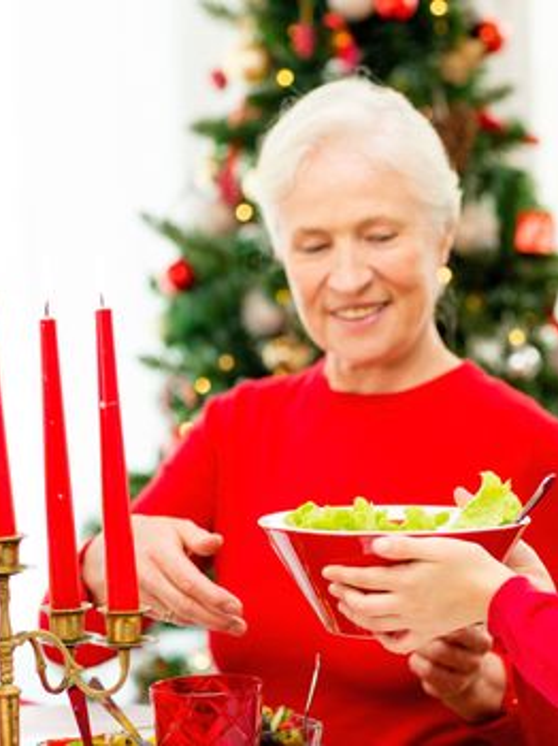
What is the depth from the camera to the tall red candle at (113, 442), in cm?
273.2
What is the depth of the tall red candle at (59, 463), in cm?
272.3
